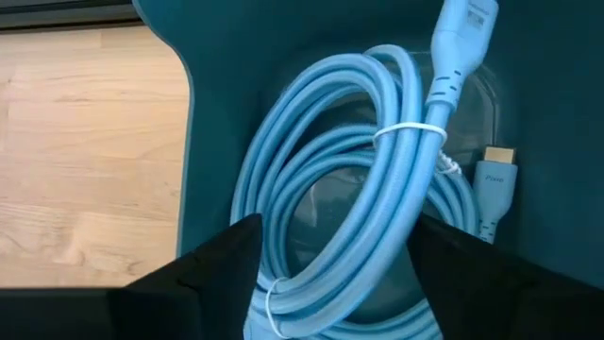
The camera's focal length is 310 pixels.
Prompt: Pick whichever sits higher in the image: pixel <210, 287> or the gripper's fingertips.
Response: In the image, the gripper's fingertips appear higher than pixel <210, 287>.

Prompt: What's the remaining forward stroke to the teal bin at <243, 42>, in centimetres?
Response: Along the gripper's pointing direction, the teal bin at <243, 42> lies ahead of the fingertips by 7.7 cm.

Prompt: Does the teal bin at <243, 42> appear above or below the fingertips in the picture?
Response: In the picture, the teal bin at <243, 42> is above the fingertips.

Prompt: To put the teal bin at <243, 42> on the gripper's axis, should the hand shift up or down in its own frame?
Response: For pointing at the teal bin at <243, 42>, the required vertical shift in the tool frame is up.

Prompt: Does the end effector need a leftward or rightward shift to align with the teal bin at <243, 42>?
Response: Relative to the gripper, the teal bin at <243, 42> is on the left.

